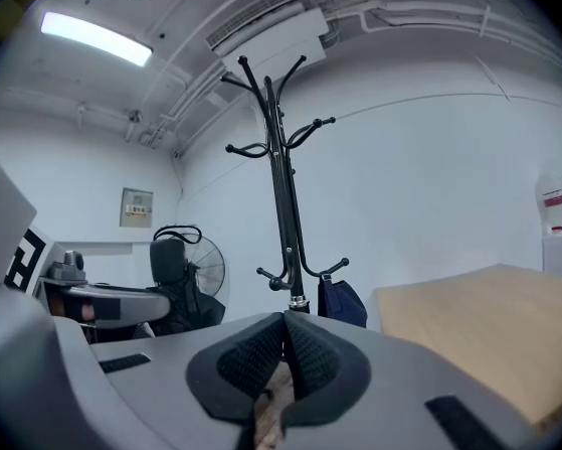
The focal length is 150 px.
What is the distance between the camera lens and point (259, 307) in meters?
1.476

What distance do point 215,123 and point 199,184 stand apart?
1075 mm

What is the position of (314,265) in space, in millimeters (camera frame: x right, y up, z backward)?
(286, -345, -1269)

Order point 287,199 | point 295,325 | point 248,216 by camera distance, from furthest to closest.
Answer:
1. point 248,216
2. point 287,199
3. point 295,325

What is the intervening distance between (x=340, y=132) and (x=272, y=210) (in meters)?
1.010

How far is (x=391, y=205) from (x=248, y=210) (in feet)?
4.505

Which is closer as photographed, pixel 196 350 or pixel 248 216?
pixel 196 350

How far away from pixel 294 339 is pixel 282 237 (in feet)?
0.977

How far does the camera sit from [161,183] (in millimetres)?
2266

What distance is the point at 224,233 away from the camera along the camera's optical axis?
183.0cm

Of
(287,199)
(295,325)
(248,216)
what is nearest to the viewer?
(295,325)

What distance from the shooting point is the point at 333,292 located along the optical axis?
0.341 metres

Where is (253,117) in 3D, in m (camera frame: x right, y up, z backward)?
(-0.364, 1.466, -1.846)

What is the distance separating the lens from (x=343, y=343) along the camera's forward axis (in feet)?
0.190

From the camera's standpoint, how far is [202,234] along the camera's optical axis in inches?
80.97

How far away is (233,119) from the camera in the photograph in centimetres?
204.0

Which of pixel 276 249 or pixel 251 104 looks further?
pixel 251 104

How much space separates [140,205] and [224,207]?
1497 mm

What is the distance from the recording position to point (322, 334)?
68 mm

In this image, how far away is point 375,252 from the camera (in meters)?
1.055

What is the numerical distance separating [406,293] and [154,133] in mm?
3761

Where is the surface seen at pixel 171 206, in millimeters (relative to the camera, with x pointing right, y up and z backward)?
(-1931, 344, -2366)

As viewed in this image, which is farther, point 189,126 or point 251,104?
point 189,126
